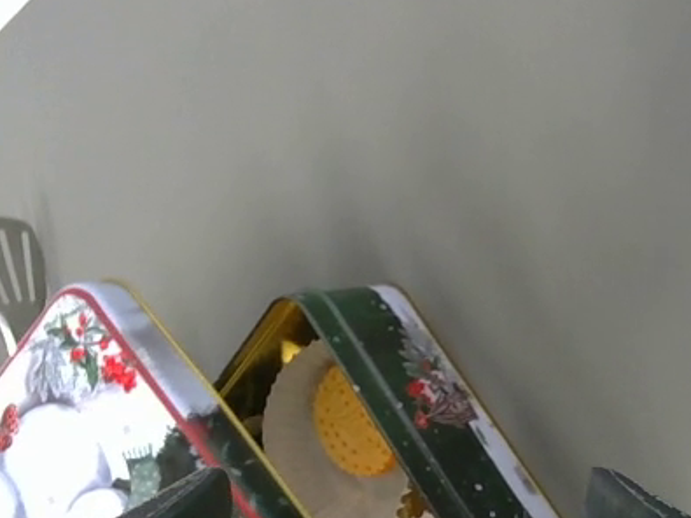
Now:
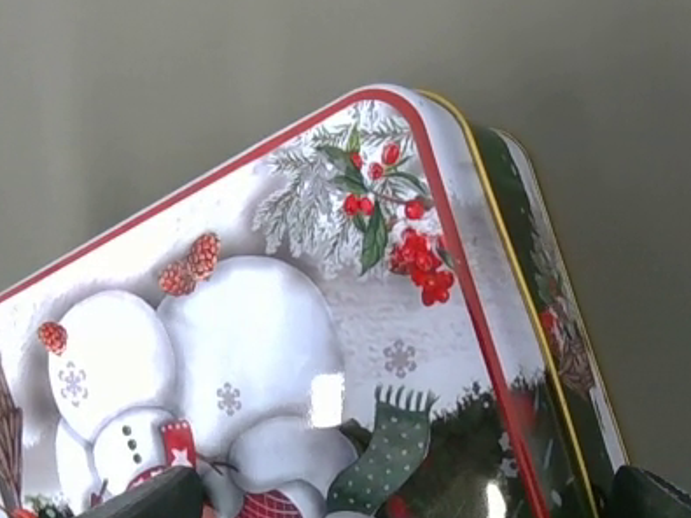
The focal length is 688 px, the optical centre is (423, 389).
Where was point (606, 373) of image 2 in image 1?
[509, 426]
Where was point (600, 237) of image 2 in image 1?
[486, 338]
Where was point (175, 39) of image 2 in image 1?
[231, 256]
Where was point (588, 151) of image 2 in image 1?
[467, 286]
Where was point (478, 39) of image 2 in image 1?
[394, 230]
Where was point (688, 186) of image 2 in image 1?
[526, 298]
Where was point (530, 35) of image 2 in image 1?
[421, 223]
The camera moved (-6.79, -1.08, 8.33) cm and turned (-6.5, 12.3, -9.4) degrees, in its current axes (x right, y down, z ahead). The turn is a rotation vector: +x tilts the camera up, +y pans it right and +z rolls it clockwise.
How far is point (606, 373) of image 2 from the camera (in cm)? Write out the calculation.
In image 1: (509, 426)
Lens distortion: small
With the camera's turn undone = (509, 426) rotated by (6.5, -12.3, 9.4) degrees = (360, 349)
Disparity in x = 360 - 606 = -246 px
Pixels from centre = 360 - 423 = -63 px
Depth = (focal length · move right - pixels from centre · move ahead) / disparity = (688 · (-6.79) - (-63) · 8.33) / (-246) = (-4671.52 - (-524.79)) / (-246) = -4146.73 / (-246) = 16.9 cm
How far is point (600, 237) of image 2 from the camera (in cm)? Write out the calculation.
In image 1: (486, 338)
Lens distortion: small
With the camera's turn undone = (486, 338) rotated by (6.5, -12.3, 9.4) degrees = (352, 257)
Disparity in x = 352 - 600 = -248 px
Pixels from centre = 352 - 423 = -71 px
Depth = (focal length · move right - pixels from centre · move ahead) / disparity = (688 · (-6.79) - (-71) · 8.33) / (-248) = (-4671.52 - (-591.43)) / (-248) = -4080.09 / (-248) = 16.5 cm
